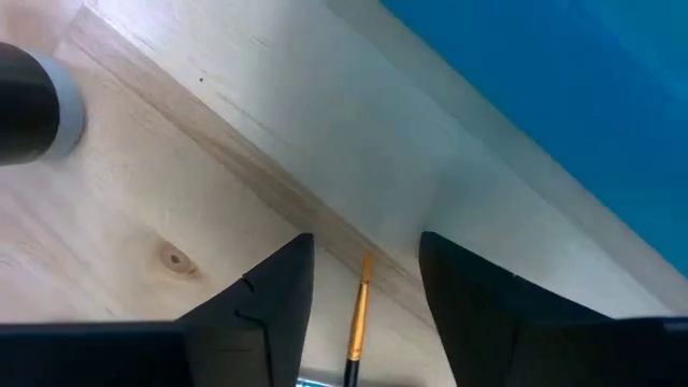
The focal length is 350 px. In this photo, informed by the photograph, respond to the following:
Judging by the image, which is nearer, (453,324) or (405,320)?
(453,324)

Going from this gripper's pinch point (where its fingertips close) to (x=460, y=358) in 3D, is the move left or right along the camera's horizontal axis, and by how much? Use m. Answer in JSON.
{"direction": "right", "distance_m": 0.017}

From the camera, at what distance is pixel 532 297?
6.5 cm

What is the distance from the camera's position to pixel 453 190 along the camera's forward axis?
0.106 meters

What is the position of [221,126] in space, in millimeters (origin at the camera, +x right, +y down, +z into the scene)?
(-36, -20, 107)

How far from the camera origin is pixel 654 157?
100mm

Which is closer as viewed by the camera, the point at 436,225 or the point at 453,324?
the point at 453,324

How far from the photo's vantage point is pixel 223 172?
10.9 cm

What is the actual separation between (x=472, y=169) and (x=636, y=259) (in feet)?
0.191

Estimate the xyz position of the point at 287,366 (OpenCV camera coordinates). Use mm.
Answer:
(-12, 37, 75)

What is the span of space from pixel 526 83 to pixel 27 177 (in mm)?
158

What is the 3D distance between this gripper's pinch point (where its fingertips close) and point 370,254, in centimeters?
0.3

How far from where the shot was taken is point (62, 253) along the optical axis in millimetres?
118

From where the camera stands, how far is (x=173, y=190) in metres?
0.112

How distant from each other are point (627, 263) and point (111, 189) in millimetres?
164

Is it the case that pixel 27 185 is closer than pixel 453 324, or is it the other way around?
pixel 453 324

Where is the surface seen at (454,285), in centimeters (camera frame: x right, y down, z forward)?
(2.6, 2.2, 8.1)

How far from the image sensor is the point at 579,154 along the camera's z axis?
0.101 m

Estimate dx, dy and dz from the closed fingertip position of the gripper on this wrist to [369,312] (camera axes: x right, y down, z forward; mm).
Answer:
(-2, 21, 6)

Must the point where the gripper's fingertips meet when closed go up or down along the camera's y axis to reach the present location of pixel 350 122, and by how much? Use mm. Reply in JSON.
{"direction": "up", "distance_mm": 39}

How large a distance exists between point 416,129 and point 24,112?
105 millimetres

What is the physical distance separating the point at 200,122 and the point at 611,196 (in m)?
0.125

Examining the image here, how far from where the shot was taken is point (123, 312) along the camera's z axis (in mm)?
121

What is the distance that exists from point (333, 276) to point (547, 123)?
7.9cm

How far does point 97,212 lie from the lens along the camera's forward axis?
0.115 m
